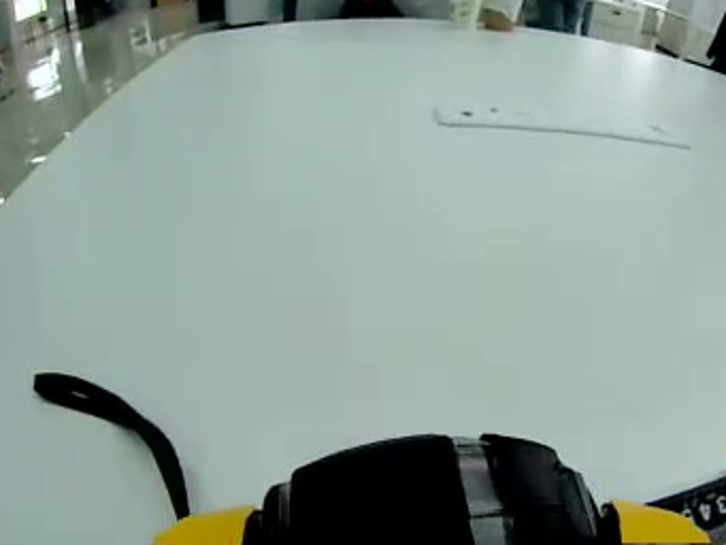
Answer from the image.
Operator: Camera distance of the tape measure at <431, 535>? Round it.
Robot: About 7 cm.
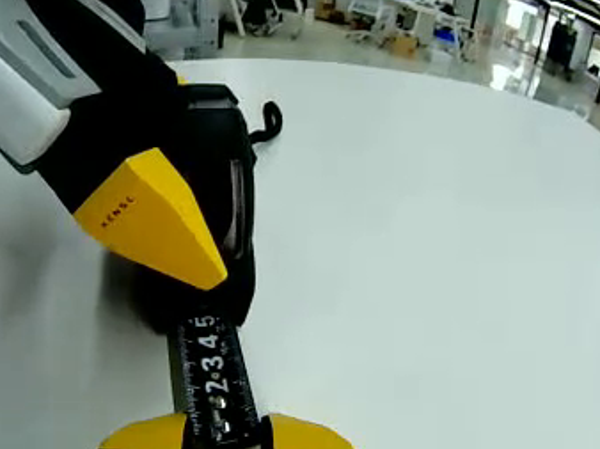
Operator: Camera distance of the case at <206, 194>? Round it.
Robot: About 12 cm.
